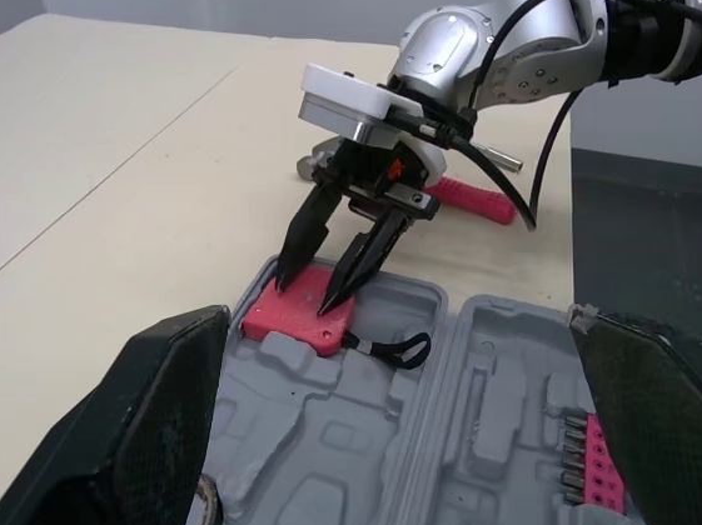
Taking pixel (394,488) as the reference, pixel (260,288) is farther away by 0.096 metres.
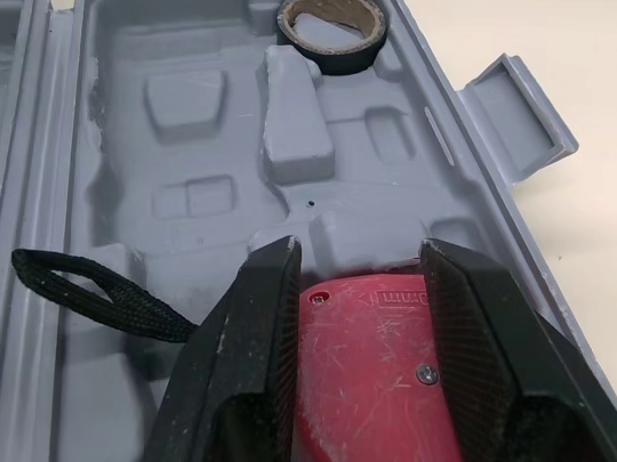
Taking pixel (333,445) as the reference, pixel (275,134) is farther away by 0.055 metres.
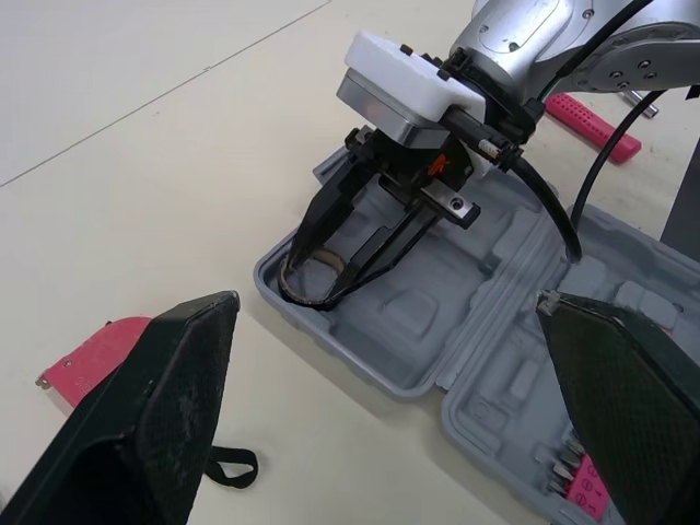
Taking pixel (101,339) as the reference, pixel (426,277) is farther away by 0.062 metres.
